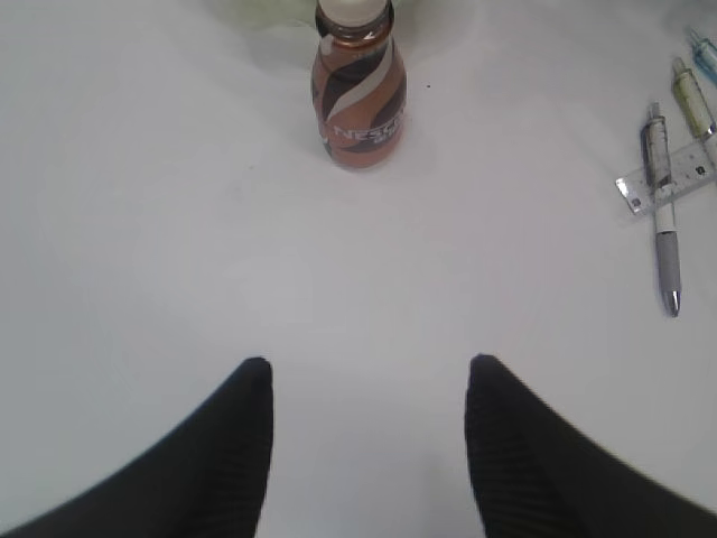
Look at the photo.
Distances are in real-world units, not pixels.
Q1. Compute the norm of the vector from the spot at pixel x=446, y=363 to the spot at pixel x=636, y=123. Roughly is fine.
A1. Straight line: 22 cm.

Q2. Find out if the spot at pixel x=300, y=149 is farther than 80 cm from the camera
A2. no

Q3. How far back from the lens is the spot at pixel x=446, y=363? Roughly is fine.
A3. That's 36 cm.

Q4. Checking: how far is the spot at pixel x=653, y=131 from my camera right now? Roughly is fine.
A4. Close to 39 cm.

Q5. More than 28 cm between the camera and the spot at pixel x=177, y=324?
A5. yes

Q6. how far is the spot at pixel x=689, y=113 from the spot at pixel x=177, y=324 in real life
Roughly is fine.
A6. Around 39 cm, point to point.

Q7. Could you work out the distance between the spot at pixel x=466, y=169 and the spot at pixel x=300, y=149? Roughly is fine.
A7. Around 12 cm.

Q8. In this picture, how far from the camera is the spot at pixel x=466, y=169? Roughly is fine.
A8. Its depth is about 39 cm.

